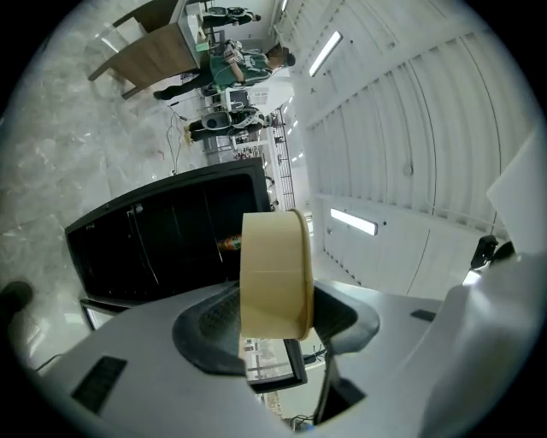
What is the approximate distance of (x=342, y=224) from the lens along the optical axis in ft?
8.854

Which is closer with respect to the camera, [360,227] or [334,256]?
[360,227]

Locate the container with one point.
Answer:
(273, 274)

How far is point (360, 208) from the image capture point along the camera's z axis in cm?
206.0

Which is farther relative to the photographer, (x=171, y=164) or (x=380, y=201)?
(x=380, y=201)

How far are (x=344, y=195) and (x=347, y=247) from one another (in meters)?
1.163

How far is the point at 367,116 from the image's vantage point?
4.524 feet

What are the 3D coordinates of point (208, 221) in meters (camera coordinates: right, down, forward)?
(-0.248, 0.021, 0.462)

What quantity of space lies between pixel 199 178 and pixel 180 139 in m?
2.138

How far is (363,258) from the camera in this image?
2.142m

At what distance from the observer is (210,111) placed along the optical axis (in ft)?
8.022

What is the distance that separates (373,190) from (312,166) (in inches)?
73.60

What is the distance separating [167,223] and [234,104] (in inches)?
139.76

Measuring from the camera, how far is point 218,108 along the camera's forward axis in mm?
2447

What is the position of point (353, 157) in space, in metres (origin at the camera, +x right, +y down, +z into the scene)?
(1.396, -1.035, 1.948)

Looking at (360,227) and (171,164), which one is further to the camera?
(360,227)

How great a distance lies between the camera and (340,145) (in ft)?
7.109

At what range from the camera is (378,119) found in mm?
1225
